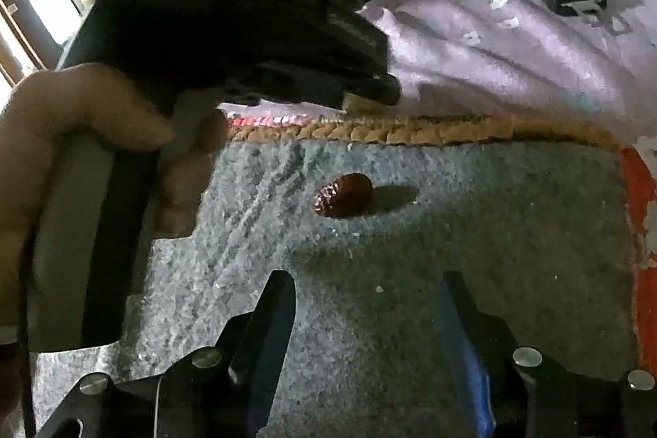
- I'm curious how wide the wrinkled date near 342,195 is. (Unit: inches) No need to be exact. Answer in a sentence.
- The estimated width of the wrinkled date near 342,195 is 1 inch.
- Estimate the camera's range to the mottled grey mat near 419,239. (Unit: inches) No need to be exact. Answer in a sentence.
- From where the picture was taken, the mottled grey mat near 419,239 is about 7 inches away.
